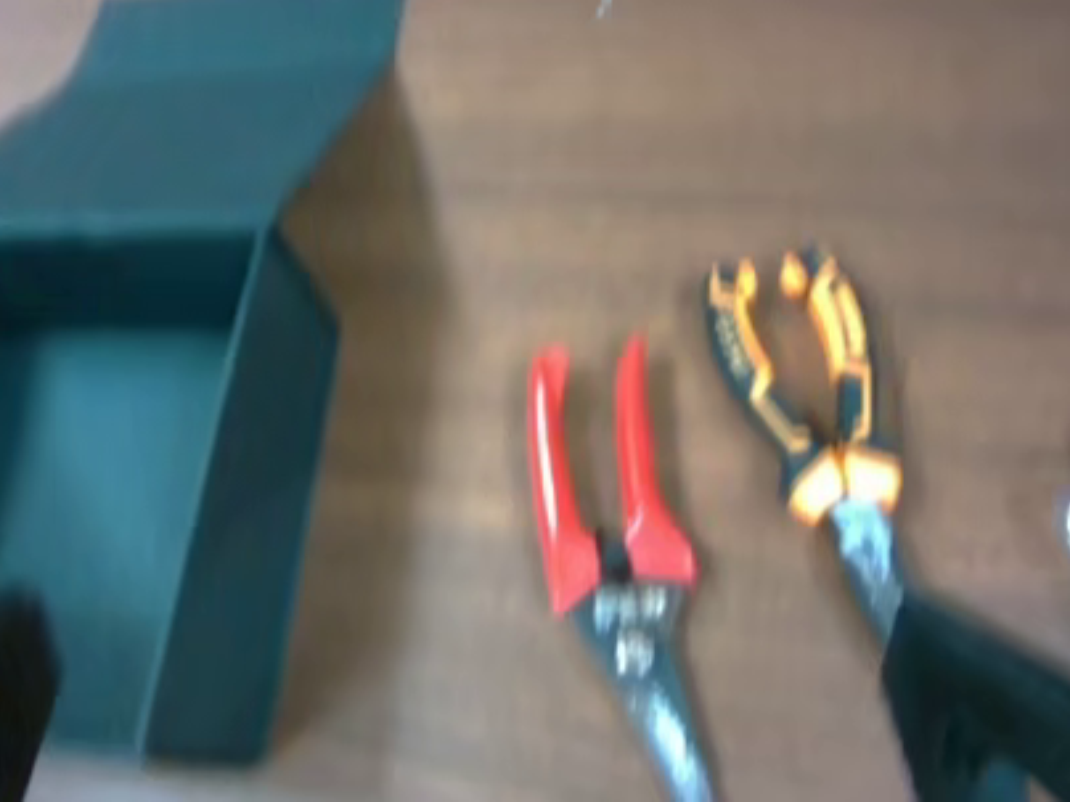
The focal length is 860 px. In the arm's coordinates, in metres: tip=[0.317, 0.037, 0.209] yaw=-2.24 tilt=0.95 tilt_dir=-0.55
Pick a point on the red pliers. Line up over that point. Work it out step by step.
Red pliers: pixel (623, 578)
Spot straight below the gripper: (584, 747)
Error right in the image ≈ 0.017 m
Error up in the image ≈ 0.053 m
Image right, in the arm's axes = (cos(yaw), sin(yaw)) = (cos(-2.24), sin(-2.24)) = (-0.620, -0.784)
Image up, in the arm's axes = (-sin(yaw), cos(yaw)) = (0.784, -0.620)
Move = error right * image right + error up * image up = 0.017 * (-0.620, -0.784) + 0.053 * (0.784, -0.620) = (0.031, -0.046) m
New position = tip + move = (0.317, 0.037) + (0.031, -0.046) = (0.348, -0.009) m
Length of the move = sqrt(0.031^2 + (-0.046)^2) = 0.055 m
Lined up before moving (within 0.02 m)? 0.055 >= 0.02, so no
